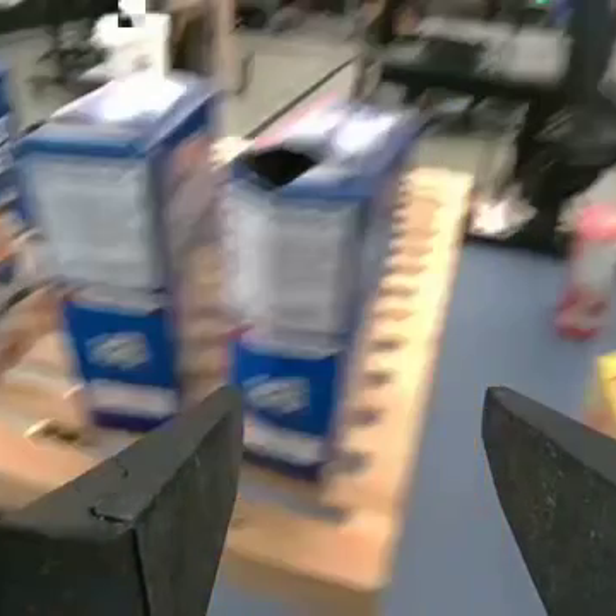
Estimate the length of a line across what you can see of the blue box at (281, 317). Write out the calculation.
Physical size ~ 12.5 cm
Edge pixels: (247, 454), (336, 104)
Size in pixels = sqrt((336 - 247)**2 + (454 - 104)**2) = 361 px
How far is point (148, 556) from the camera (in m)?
0.061
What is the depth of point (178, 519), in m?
0.070
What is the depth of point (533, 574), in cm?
8.7
